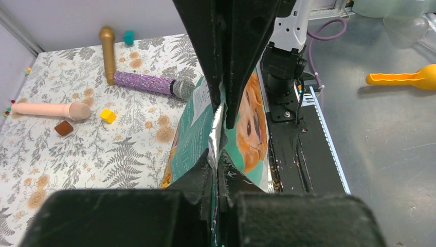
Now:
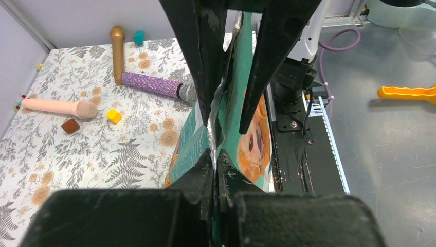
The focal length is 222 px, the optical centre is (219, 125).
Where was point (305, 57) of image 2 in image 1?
[295, 47]
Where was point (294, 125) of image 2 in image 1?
[288, 115]
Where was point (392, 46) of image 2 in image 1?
[377, 35]
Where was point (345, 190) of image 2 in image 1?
[340, 174]
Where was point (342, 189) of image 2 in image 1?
[337, 173]
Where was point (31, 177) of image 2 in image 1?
[25, 181]
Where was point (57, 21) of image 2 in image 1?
[44, 23]
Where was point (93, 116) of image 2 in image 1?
[86, 117]
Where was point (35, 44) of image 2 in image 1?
[22, 48]
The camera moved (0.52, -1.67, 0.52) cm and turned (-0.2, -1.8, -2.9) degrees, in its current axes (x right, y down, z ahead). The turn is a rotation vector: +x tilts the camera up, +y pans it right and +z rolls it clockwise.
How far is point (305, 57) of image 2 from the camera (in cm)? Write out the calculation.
In image 1: (295, 47)
Lens distortion: small
With the camera's turn undone = (295, 47) rotated by (0.2, 1.8, 2.9) degrees = (307, 49)
Shift in y = 49 − 57 = -8 px, too small to triangulate
Depth ≈ 40.5 cm
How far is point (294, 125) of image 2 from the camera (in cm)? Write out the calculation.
In image 1: (288, 115)
Lens distortion: small
With the camera's turn undone = (288, 115) rotated by (0.2, 1.8, 2.9) degrees = (296, 118)
Shift in y = 118 − 125 = -7 px, too small to triangulate
Depth ≈ 50.8 cm
